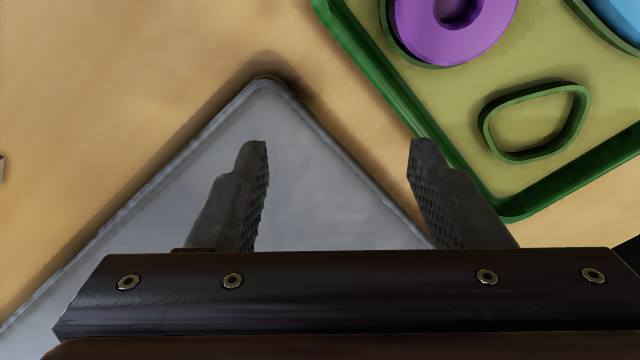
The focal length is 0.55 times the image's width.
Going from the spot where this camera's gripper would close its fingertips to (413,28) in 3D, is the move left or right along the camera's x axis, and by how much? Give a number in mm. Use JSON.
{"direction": "right", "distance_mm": 34}

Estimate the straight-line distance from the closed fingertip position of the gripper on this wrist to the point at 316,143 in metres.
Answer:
0.056

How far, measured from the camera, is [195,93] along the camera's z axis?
0.206 m

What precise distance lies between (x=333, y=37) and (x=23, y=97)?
183 millimetres

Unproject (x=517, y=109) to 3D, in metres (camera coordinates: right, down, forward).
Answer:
(0.113, -0.040, 0.203)

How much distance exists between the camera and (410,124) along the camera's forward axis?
0.196 metres

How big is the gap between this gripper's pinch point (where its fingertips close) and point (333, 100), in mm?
58

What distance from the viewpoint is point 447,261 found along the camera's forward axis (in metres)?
0.074

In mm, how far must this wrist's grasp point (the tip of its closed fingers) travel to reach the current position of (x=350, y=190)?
75

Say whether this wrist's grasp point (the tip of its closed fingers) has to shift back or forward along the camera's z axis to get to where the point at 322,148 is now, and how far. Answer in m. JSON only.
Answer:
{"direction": "forward", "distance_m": 0.056}

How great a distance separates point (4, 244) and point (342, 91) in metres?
0.273

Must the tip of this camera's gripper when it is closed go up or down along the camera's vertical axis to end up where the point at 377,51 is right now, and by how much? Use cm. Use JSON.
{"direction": "up", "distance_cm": 5.7}

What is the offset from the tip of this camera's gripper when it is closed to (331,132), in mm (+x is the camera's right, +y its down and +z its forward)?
(-1, -19, 56)

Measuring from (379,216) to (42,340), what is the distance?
0.317 meters

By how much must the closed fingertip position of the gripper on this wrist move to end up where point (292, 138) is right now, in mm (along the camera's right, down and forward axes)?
(-25, -15, 52)

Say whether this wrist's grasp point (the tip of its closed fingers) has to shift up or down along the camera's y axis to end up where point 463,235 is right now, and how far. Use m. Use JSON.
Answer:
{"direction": "down", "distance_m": 0.026}

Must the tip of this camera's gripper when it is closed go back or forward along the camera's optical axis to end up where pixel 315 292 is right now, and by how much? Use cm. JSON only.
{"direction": "back", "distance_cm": 9.5}

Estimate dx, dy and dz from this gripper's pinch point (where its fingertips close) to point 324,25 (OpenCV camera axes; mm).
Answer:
(-6, -64, 8)

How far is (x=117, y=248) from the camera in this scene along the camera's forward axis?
0.261m

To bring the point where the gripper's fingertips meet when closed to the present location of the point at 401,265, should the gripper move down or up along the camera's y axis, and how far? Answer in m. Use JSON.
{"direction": "down", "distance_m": 0.027}
